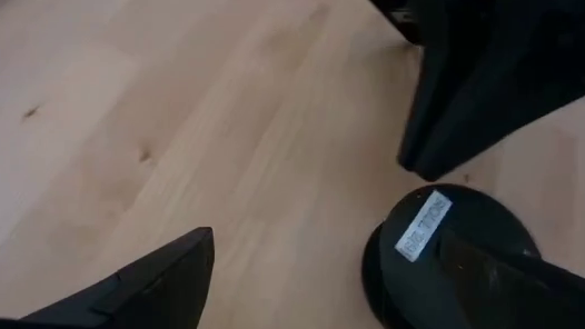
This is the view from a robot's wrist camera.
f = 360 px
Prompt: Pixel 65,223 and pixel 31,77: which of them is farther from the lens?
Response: Pixel 31,77

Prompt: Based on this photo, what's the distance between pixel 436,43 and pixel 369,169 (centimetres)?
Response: 7.1cm

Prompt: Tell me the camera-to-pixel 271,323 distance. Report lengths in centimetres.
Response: 15.8cm

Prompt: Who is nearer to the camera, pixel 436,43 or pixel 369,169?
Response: Pixel 436,43

